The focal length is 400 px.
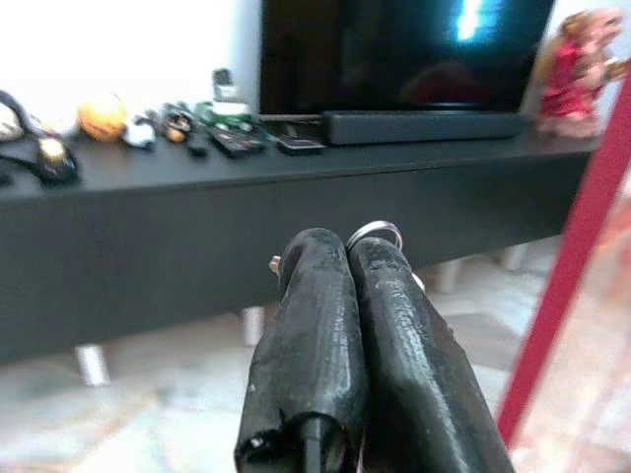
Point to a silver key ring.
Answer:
(376, 232)

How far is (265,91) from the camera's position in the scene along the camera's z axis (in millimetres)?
976

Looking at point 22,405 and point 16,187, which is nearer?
point 16,187

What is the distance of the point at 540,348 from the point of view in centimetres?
26.4

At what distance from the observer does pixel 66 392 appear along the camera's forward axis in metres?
0.921

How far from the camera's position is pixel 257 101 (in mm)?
989

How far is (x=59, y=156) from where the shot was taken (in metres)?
0.676

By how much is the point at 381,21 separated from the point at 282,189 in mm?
534

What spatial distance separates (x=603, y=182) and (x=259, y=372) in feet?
0.784

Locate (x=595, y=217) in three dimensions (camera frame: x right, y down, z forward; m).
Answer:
(0.164, -0.007, 0.224)

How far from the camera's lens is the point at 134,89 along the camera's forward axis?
0.979 m

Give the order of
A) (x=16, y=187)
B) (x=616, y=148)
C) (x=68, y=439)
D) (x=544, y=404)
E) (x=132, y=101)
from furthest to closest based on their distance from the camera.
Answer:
(x=132, y=101) → (x=68, y=439) → (x=16, y=187) → (x=544, y=404) → (x=616, y=148)

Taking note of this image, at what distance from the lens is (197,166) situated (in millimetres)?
813

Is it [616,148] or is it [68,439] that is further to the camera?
[68,439]

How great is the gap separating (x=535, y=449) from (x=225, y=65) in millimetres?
1039

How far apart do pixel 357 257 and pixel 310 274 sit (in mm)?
19

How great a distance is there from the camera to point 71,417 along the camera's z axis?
0.873 metres

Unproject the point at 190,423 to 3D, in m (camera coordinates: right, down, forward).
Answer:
(-0.271, 0.439, 0.894)
